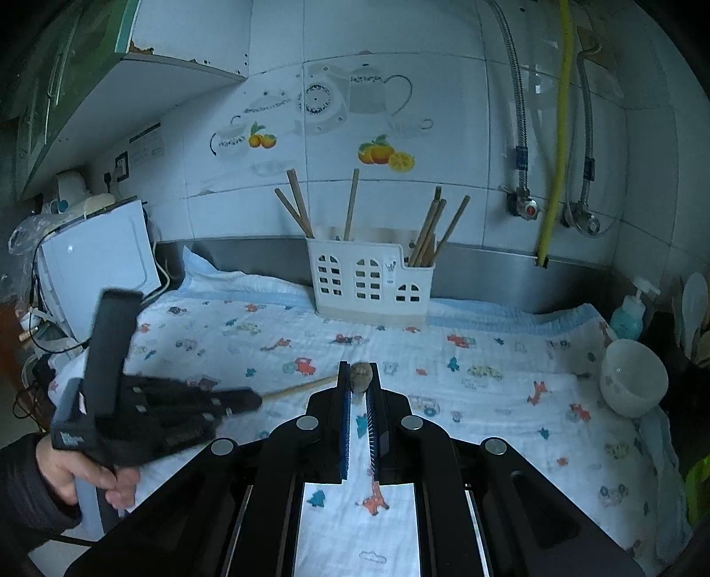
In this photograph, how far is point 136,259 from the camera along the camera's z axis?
0.504 metres

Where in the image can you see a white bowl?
(633, 377)

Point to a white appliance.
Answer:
[98,262]

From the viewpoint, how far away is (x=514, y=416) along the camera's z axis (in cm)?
26.0

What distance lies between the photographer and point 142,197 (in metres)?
0.569

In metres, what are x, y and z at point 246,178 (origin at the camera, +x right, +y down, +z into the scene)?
(-0.222, -0.255, 0.493)

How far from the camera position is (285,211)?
51.3cm

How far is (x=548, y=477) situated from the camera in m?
0.181

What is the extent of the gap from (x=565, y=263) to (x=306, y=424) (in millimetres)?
536

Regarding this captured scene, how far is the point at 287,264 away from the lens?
0.543m

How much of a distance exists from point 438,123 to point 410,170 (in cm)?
10.1

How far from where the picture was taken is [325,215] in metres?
0.500

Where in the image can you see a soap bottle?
(628, 315)

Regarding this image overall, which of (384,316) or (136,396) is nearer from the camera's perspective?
(136,396)

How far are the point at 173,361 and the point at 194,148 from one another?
0.468 metres

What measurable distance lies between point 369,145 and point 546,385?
1.535 ft

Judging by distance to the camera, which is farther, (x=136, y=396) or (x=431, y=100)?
(x=431, y=100)

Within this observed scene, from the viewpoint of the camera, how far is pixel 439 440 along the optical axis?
6.9cm

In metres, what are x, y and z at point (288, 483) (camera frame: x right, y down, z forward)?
(-0.016, 0.044, 0.054)

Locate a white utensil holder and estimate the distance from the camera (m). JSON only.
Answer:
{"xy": [368, 280], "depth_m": 0.407}

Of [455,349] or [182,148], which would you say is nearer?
[455,349]
